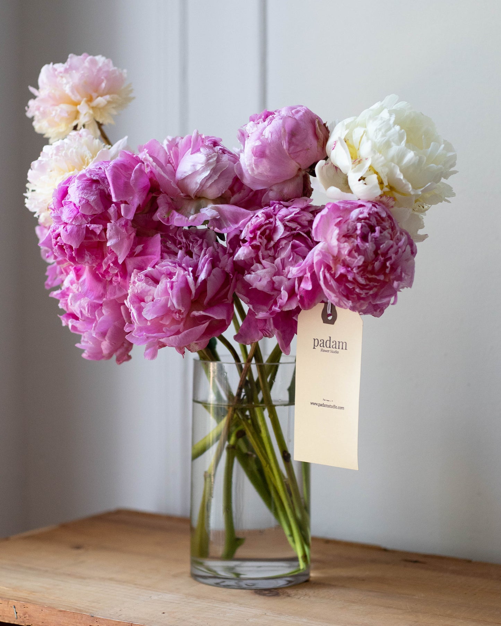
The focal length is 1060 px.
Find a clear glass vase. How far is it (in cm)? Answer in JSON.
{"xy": [247, 477], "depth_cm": 97.9}
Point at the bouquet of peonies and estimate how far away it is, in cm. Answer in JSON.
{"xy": [229, 261], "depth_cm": 88.6}
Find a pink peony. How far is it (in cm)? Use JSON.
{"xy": [271, 268], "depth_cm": 85.9}
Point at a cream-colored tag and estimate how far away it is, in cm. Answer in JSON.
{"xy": [327, 387], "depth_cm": 89.9}
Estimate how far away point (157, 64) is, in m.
1.297
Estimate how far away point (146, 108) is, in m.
1.310
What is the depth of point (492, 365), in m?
1.091
